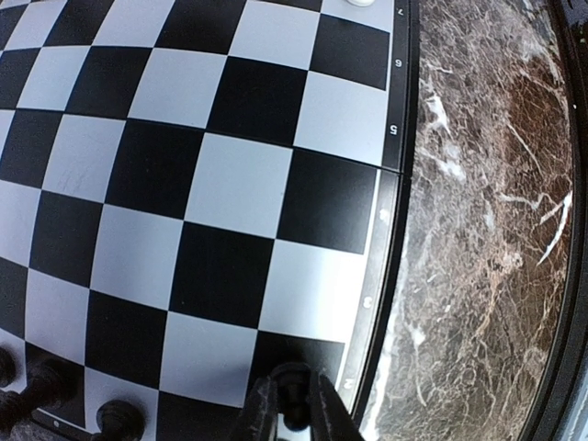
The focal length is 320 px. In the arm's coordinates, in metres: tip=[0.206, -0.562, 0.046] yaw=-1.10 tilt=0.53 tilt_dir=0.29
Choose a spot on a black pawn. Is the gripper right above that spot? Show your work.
Black pawn: pixel (121, 422)
Spot straight below the gripper: (293, 388)
Gap right in the image ≈ -0.063 m
Gap up in the image ≈ -0.017 m
Image right, in the arm's axes = (cos(yaw), sin(yaw)) = (cos(-1.10), sin(-1.10)) = (0.454, -0.891)
Image up, in the arm's axes = (-sin(yaw), cos(yaw)) = (0.891, 0.454)
Move = gap right × image right + gap up × image up = -0.063 × (0.454, -0.891) + (-0.017) × (0.891, 0.454) = (-0.044, 0.048) m
Goal = tip + move = (0.206, -0.562) + (-0.044, 0.048) = (0.162, -0.514) m
Length of the move = √((-0.044)² + 0.048²) = 0.065 m
Lined up (within 0.02 m)? 0.065 ≥ 0.02, so no
